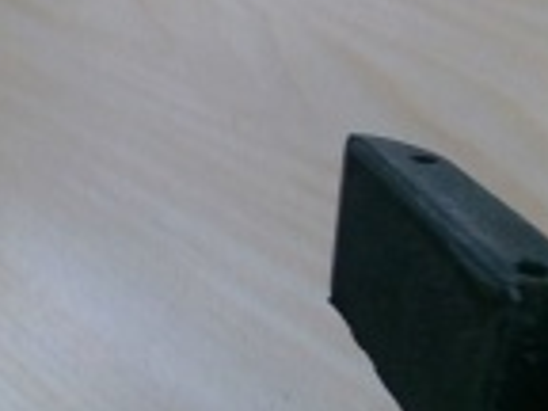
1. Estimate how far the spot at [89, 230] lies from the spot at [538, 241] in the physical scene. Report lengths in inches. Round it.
About 4 in.
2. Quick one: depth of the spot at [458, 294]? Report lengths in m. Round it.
About 0.08 m.
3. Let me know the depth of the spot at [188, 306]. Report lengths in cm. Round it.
About 17 cm.
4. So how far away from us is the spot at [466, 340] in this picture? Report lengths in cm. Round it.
About 8 cm.
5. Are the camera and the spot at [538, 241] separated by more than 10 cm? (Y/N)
N.
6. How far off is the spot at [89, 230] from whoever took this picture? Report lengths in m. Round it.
About 0.17 m.
